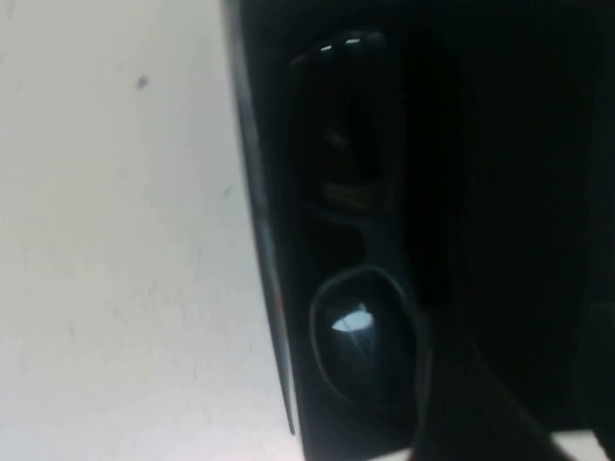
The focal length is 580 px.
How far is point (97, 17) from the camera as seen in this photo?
19.0 centimetres

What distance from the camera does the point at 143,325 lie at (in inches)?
8.48

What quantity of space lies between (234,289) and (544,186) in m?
0.114

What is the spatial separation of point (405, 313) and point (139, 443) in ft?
0.375

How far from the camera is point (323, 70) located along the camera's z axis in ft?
0.612

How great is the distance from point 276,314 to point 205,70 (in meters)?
0.090

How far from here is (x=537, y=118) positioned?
0.189 meters

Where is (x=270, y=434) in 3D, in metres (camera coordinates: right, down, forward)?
(-0.012, 0.079, 0.232)

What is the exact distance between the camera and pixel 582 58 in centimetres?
18.7

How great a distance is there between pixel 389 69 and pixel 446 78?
1.8cm

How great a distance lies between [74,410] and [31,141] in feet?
0.328

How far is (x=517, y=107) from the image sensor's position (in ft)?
0.616

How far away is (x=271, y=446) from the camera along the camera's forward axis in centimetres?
23.3

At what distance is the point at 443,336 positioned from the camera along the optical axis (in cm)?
10.0

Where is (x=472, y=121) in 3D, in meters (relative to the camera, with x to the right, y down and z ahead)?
(0.056, -0.037, 0.187)

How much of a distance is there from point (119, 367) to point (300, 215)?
9.0 cm

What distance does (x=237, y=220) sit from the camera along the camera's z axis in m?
0.212

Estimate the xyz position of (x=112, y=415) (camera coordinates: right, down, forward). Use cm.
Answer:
(-7.1, 6.8, 22.1)
